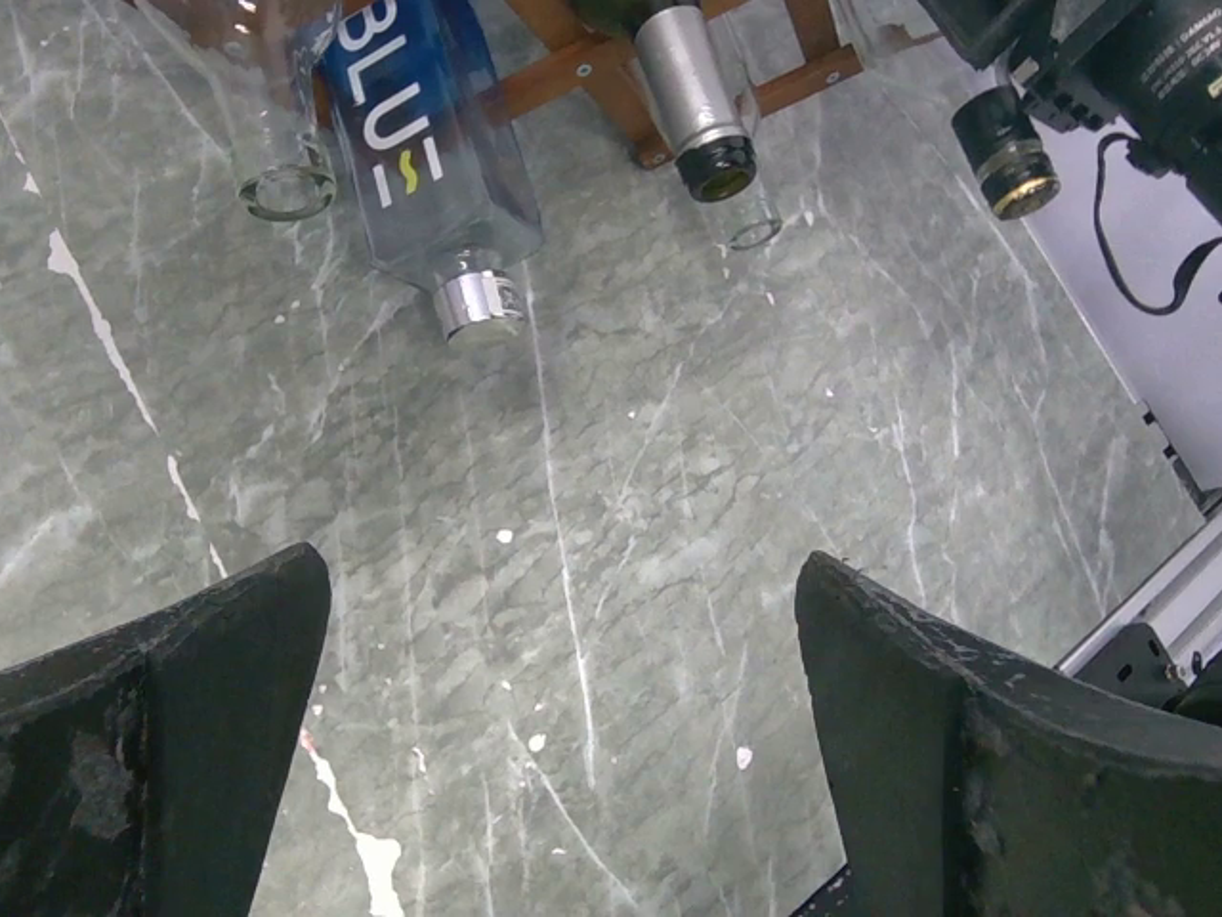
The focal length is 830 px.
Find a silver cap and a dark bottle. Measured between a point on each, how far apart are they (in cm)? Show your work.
Silver cap: pixel (474, 300), depth ≈ 32.8 cm
Dark bottle: pixel (659, 39), depth ≈ 30.7 cm
Gap in the image plane ≈ 11.9 cm
Depth gap = 32.8 - 30.7 = 2.1 cm
Distance = √(gap in the image plane² + depth gap²) = √(11.9² + 2.1²) = 12.1 cm
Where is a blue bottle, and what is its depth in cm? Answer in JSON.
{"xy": [407, 67], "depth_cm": 33.0}
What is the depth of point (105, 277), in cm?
35.9
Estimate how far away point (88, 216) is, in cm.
36.4
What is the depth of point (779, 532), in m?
0.451
